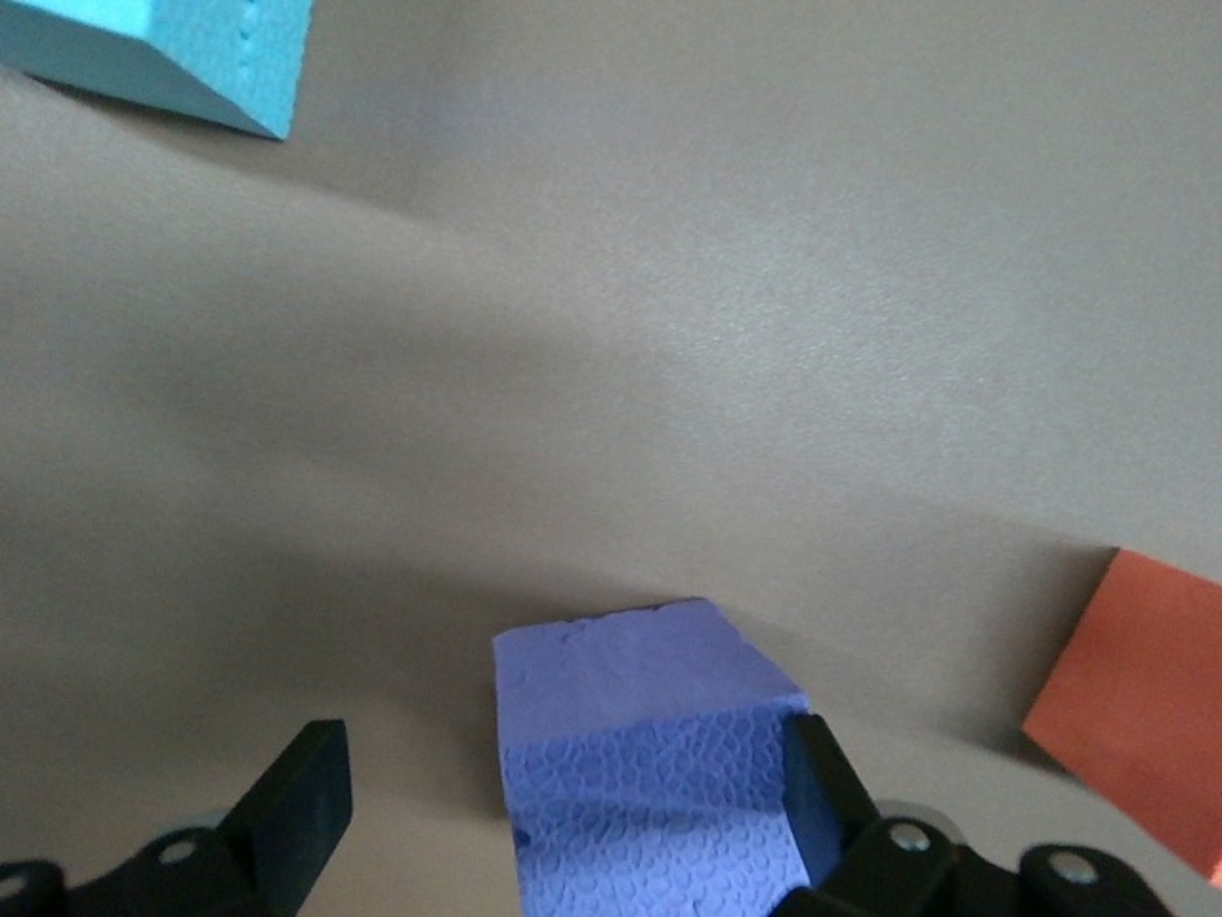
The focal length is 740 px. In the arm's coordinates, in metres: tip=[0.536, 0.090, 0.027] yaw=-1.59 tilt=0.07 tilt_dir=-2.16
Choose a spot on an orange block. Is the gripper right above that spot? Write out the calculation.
Orange block: at (1127, 711)
Going straight down, the gripper lands at: (566, 730)
Offset right in the picture ≈ 0.140 m
Offset up in the picture ≈ -0.007 m, after correcting for the viewing angle (in raw pixels, the point is above the landing spot)
Picture right, in the arm's axes = (cos(yaw), sin(yaw)) = (cos(-1.59), sin(-1.59)) = (-0.019, -1.000)
Picture up, in the arm's axes = (-sin(yaw), cos(yaw)) = (1.000, -0.019)
Move = offset right × picture right + offset up × picture up = 0.140 × (-0.019, -1.000) + (-0.007) × (1.000, -0.019) = (-0.010, -0.140) m
New position = tip + move = (0.536, 0.090) + (-0.010, -0.140) = (0.526, -0.050) m
Length of the move = √((-0.010)² + (-0.140)²) = 0.140 m
Lined up (within 0.02 m)? 0.140 ≥ 0.02, so no
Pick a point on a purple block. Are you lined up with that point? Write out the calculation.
Purple block: at (638, 717)
Going straight down, the gripper lands at: (566, 730)
Offset right in the picture ≈ 0.014 m
Offset up in the picture ≈ 0.014 m
Picture right, in the arm's axes = (cos(yaw), sin(yaw)) = (cos(-1.59), sin(-1.59)) = (-0.019, -1.000)
Picture up, in the arm's axes = (-sin(yaw), cos(yaw)) = (1.000, -0.019)
Move = offset right × picture right + offset up × picture up = 0.014 × (-0.019, -1.000) + 0.014 × (1.000, -0.019) = (0.014, -0.014) m
New position = tip + move = (0.536, 0.090) + (0.014, -0.014) = (0.550, 0.076) m
Length of the move = √(0.014² + (-0.014)²) = 0.01980 m
Lined up (within 0.02 m)? 0.01980 < 0.02, so yes
